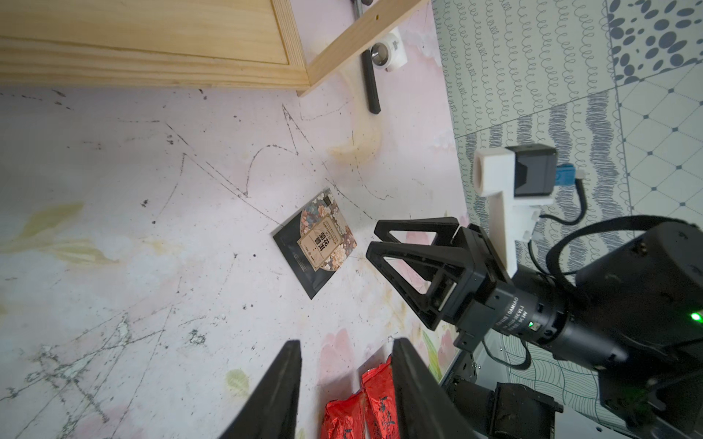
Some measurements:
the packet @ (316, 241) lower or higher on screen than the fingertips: Higher
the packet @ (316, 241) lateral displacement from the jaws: Left by 3.4 cm
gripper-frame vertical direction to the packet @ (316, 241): Down
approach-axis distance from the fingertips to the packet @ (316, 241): 16.7 cm
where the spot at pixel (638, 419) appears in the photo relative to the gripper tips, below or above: Below
